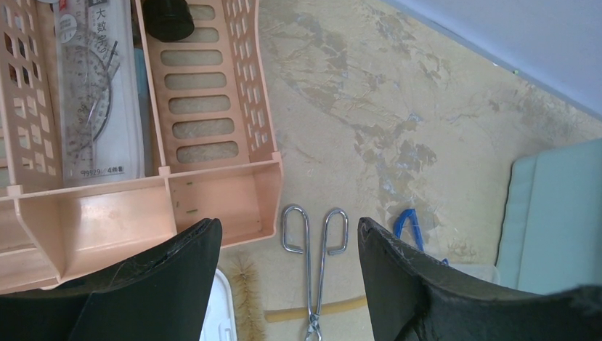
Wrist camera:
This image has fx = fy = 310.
Q: What is the depth value of the surface at column 160, row 219? (in millimetres) A rough figure will do. Return JSON.
A: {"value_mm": 261}
Q: how far is the surface at column 189, row 202 from the surface at column 58, row 216 in real life
(in millimetres) A rough figure will do. Return JSON.
A: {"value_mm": 98}
Q: Using depth, how far is the surface at column 325, row 40 from the surface at column 465, row 83? (in millimetres) A rough figure will do. Return JSON.
A: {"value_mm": 228}
Q: Tell me how far into the scene the surface at column 189, row 202 sits, measured from the camera. (in millimetres) A rough figure will do. Return JSON.
A: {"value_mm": 293}
